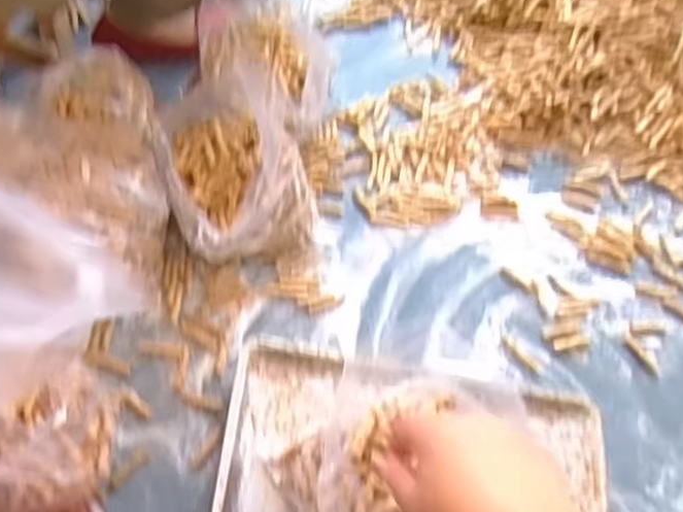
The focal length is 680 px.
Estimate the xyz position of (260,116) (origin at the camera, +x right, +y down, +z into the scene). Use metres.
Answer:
(-0.092, -0.152, 0.758)

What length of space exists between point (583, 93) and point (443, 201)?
9.82 inches

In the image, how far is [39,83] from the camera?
73.5cm

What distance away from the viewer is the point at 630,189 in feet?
3.19

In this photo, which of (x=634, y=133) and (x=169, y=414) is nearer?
(x=169, y=414)

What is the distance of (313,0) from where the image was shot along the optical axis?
1.05 metres

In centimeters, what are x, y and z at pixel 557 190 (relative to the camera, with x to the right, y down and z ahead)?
(27.1, -8.3, 95.5)

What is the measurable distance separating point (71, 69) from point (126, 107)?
0.08 m

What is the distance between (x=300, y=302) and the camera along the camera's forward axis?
2.617 ft

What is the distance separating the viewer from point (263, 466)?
0.58m

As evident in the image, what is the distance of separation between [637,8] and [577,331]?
0.48m

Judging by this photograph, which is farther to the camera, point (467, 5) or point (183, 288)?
point (467, 5)

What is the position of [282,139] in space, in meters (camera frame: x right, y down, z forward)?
(-0.069, -0.130, 0.779)

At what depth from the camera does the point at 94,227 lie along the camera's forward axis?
26.33 inches

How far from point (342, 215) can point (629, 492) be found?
1.430 feet

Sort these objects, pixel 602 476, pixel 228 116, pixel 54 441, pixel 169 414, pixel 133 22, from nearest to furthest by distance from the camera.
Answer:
pixel 54 441, pixel 602 476, pixel 169 414, pixel 228 116, pixel 133 22

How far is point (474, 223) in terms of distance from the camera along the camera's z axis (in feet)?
2.95

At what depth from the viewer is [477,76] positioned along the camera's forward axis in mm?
1014

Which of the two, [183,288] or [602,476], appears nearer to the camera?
[602,476]

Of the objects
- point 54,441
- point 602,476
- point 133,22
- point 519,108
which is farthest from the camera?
point 519,108

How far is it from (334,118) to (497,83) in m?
0.24

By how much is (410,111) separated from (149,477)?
60.0 centimetres

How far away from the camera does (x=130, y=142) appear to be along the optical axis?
0.76 m
